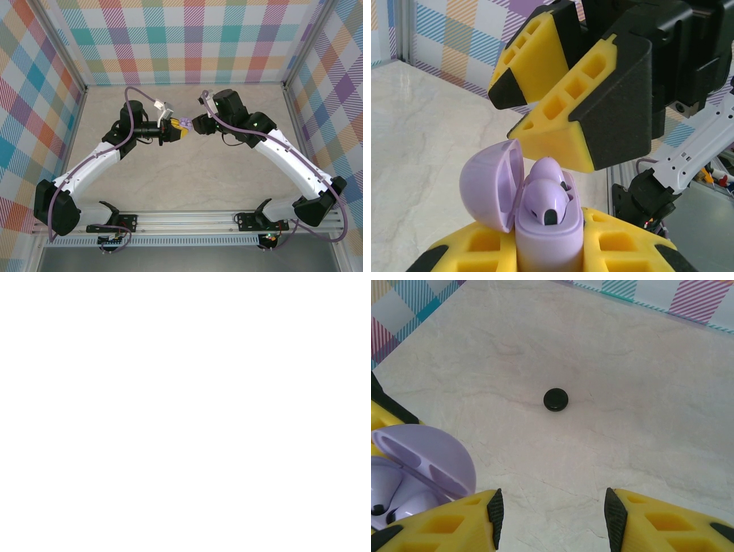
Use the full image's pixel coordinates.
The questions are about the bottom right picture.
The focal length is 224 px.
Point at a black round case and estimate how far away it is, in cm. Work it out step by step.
Location: (556, 399)
Opposite edges: (543, 399), (568, 399)
Apparent span = 568 - 543 = 25 px
Physical span ≈ 4.8 cm
Distance from the camera = focal length * physical span / apparent span = 224 * 4.8 / 25 = 43.0 cm
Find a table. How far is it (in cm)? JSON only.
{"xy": [643, 365], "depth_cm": 46.1}
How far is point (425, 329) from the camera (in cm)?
60.0
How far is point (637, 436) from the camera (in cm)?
40.2
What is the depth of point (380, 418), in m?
0.10
